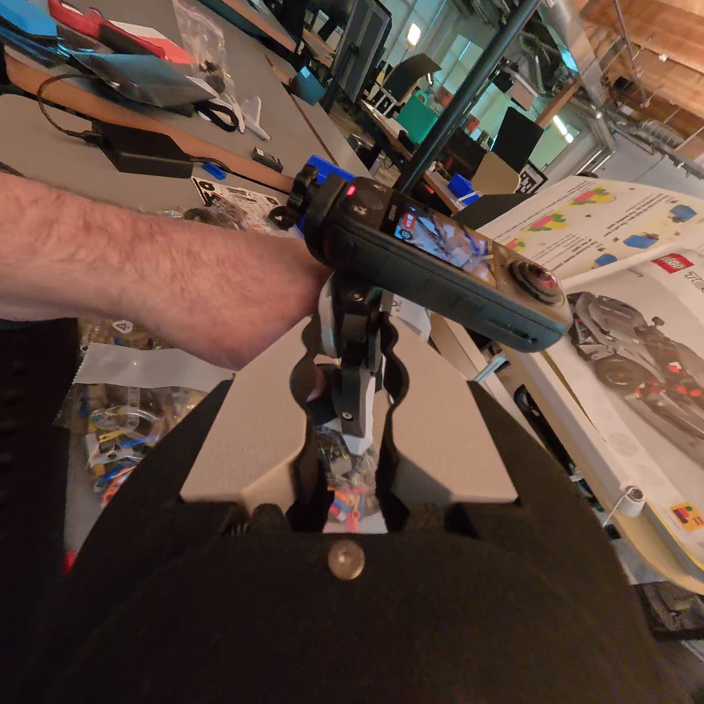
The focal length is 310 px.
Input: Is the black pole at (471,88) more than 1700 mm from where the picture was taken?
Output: no
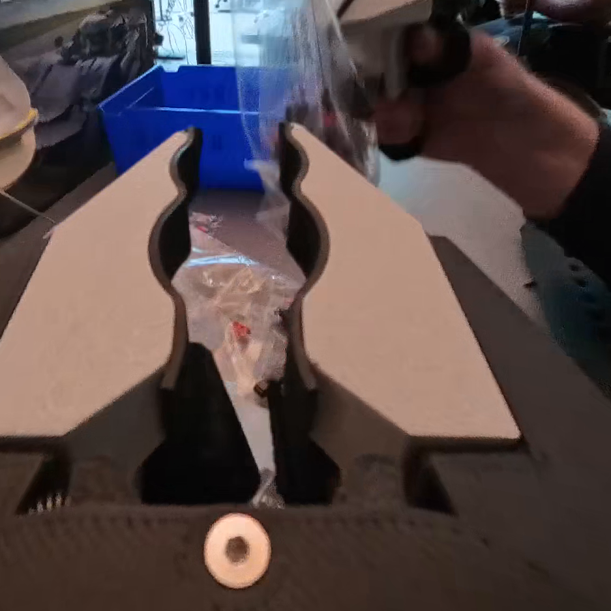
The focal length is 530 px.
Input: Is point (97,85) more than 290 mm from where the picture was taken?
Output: yes
